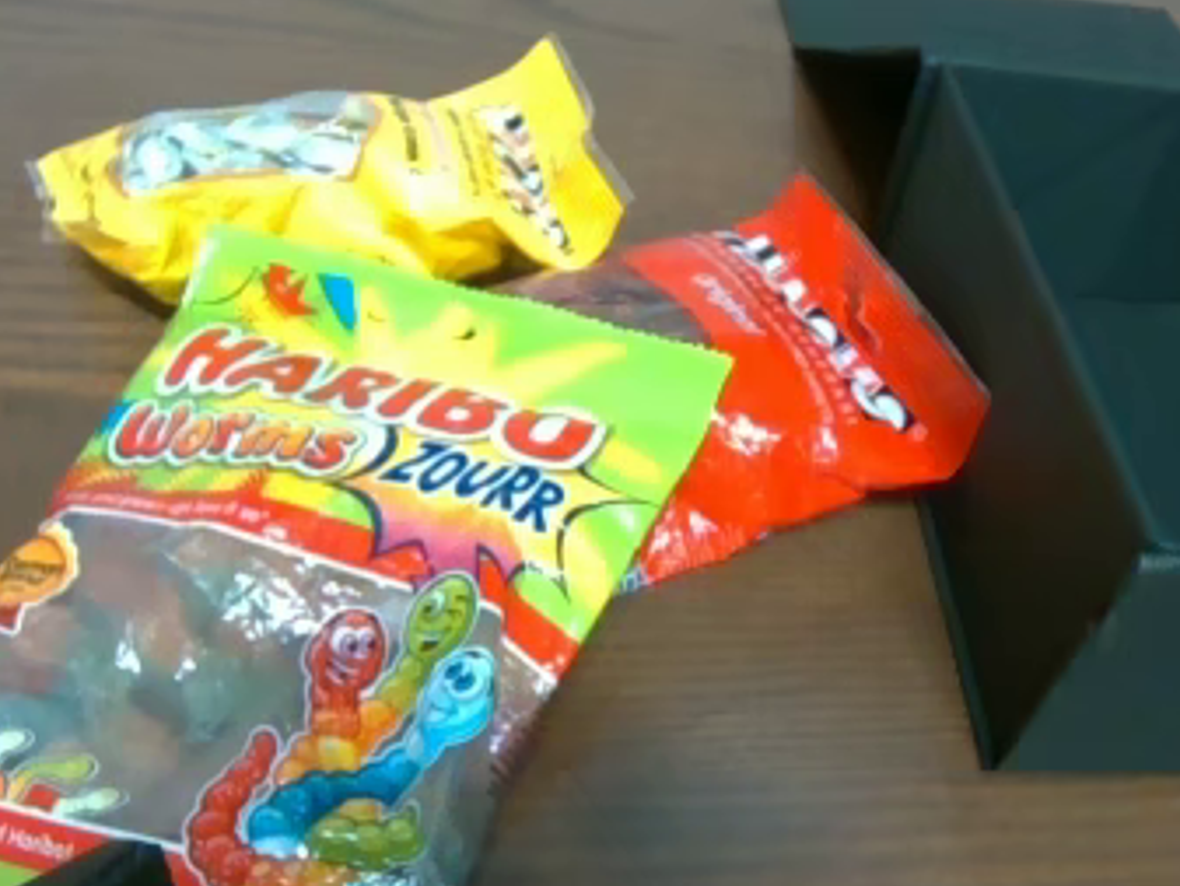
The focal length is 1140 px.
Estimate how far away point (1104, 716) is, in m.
0.24
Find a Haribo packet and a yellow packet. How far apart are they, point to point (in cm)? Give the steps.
Haribo packet: pixel (849, 414), depth ≈ 28.6 cm
Yellow packet: pixel (453, 183), depth ≈ 31.3 cm
Difference across the image ≈ 12.4 cm
Depth difference = 31.3 - 28.6 = 2.7 cm
Total distance = √(difference across the image² + depth difference²) = √(12.4² + 2.7²) = 12.7 cm
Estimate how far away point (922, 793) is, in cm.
25.2
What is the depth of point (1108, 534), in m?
0.21
